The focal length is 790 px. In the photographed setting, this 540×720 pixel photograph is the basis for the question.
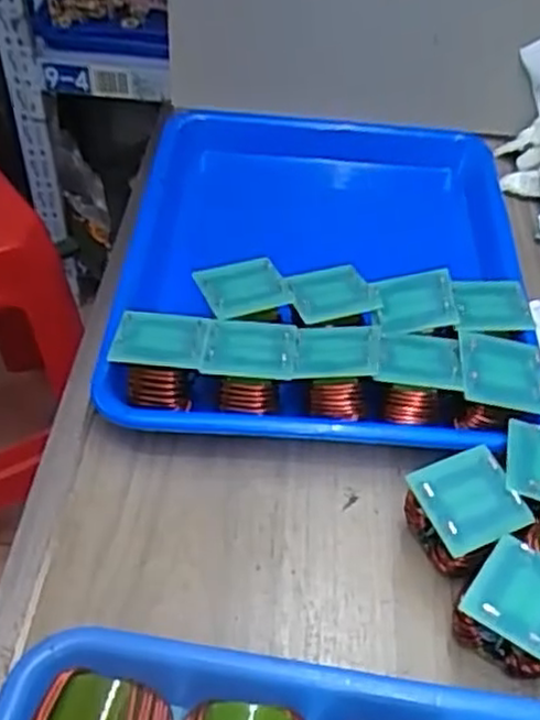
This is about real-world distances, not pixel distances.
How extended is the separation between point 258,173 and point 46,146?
0.947 m

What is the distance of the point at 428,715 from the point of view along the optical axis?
0.976ft

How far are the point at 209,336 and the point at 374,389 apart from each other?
92 mm

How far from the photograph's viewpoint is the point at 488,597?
0.318 metres

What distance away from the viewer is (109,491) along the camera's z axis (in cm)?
41.3

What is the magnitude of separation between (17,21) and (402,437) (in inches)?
48.27

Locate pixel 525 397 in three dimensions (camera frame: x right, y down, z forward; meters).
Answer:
(0.133, 0.020, 0.408)

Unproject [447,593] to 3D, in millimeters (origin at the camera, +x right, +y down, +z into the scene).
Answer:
(86, 113, 368)

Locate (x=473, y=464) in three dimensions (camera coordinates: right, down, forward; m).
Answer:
(0.097, 0.050, 0.370)

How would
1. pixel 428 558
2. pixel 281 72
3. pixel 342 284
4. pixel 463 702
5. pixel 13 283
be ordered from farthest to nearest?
pixel 13 283 > pixel 281 72 > pixel 342 284 > pixel 428 558 > pixel 463 702

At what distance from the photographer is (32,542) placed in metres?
0.386

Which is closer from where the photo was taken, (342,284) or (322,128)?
(342,284)

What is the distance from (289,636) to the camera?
353 millimetres

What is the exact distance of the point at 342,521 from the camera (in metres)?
0.402

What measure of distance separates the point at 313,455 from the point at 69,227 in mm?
1308

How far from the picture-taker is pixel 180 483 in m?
0.419

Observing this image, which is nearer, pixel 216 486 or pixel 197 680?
pixel 197 680

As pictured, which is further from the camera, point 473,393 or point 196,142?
point 196,142

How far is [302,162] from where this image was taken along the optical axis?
66.3 cm

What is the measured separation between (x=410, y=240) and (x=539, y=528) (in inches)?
15.91

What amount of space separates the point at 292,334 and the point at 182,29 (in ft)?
1.386

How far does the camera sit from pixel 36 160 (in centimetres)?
152.4

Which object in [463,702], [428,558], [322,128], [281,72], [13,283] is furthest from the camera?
[13,283]
